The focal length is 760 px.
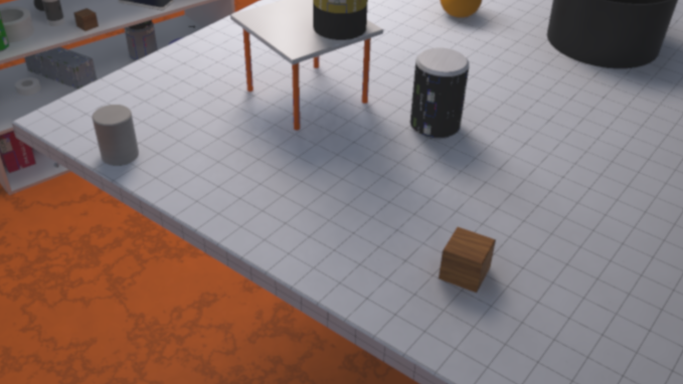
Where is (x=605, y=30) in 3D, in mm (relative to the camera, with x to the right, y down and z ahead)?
(423, -259, 1211)

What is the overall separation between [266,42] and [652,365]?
63.2 cm

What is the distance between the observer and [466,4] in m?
1.337

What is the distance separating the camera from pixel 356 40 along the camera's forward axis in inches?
41.48

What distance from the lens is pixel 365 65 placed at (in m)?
1.110

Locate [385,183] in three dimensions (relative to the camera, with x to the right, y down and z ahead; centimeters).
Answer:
(5.9, -1.1, 100.1)

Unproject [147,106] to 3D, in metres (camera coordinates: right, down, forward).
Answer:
(-0.288, -0.128, 1.133)

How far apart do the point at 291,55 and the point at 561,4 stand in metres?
0.512

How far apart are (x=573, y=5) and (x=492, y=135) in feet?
0.991

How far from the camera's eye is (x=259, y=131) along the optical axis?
1089 mm

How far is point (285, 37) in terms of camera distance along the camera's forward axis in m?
1.048

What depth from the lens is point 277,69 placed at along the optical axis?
1223mm

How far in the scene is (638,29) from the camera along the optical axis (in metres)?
1.203

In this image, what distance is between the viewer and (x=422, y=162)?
1038mm

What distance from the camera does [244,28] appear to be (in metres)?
1.077

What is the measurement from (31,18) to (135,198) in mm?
1288
